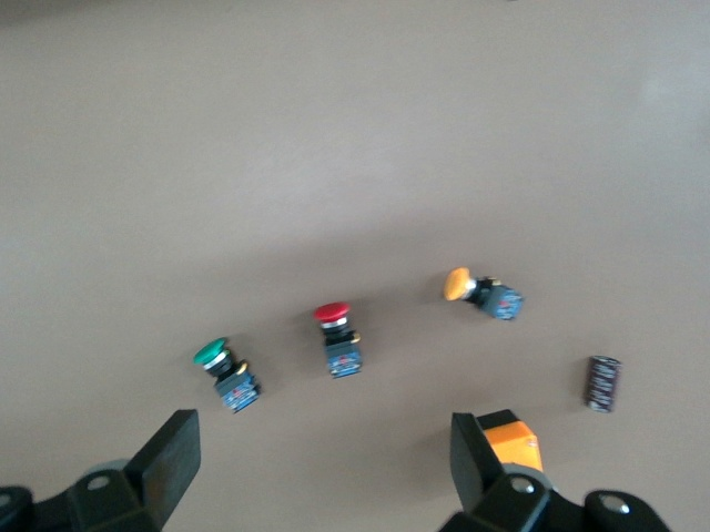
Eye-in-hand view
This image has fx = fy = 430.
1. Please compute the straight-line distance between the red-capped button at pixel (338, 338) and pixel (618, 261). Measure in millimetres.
Close to 345 millimetres.
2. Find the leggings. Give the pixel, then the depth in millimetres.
I can't spot any leggings.
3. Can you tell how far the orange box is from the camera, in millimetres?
Estimated at 470 millimetres.
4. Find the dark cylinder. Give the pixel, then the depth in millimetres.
(602, 385), 509 millimetres
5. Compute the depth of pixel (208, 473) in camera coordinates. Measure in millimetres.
It's roughly 518 millimetres from the lens.
